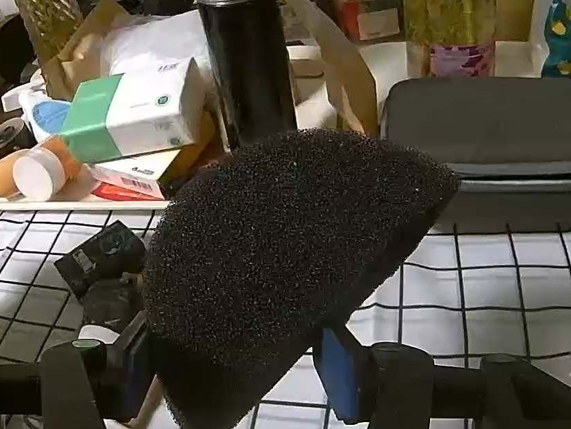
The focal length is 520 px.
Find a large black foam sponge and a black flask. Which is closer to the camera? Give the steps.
Large black foam sponge: pixel (279, 245), depth ≈ 10.9 cm
Black flask: pixel (245, 45), depth ≈ 38.7 cm
Compare the depths: 10.9 < 38.7
Closer to the camera: large black foam sponge
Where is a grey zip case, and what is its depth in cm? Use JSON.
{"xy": [513, 142], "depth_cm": 34.7}
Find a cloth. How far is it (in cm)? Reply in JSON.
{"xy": [486, 293], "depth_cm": 34.7}
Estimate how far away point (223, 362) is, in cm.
11.1
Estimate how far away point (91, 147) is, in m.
0.50
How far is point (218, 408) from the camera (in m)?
0.12
